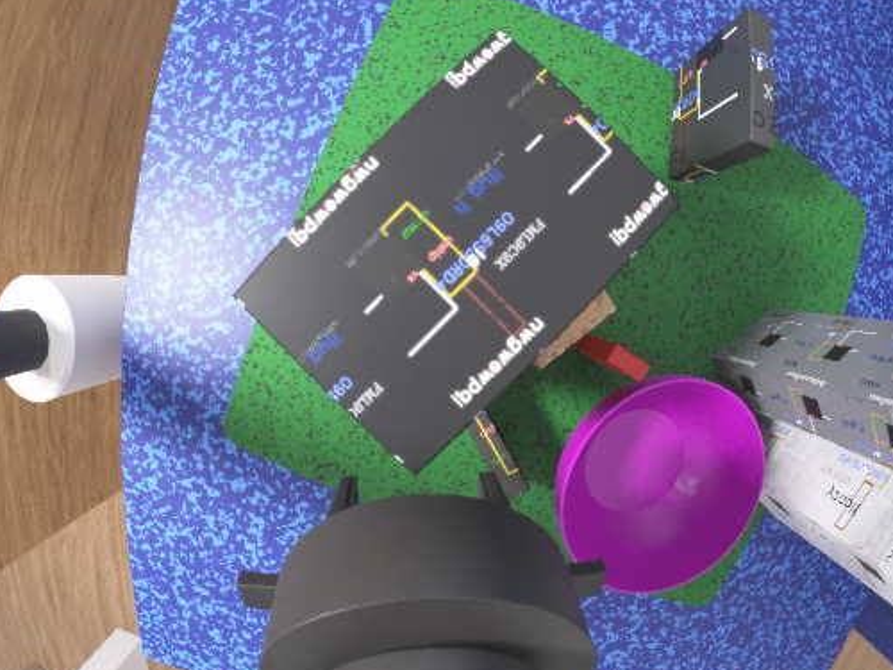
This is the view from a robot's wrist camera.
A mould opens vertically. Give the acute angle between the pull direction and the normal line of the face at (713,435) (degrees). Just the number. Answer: 52
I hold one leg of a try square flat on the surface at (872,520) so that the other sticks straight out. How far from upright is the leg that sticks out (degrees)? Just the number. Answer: 90
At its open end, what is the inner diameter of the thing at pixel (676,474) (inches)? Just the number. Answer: 4.7
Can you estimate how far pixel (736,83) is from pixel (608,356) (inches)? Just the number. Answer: 6.0
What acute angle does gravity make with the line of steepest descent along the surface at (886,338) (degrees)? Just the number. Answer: 0
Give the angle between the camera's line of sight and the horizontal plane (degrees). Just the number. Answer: 85
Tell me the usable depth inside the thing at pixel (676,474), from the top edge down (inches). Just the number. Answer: 2.1
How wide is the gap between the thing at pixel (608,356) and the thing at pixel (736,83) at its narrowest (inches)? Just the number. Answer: 4.4
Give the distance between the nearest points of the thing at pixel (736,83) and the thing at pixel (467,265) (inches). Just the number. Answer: 3.6
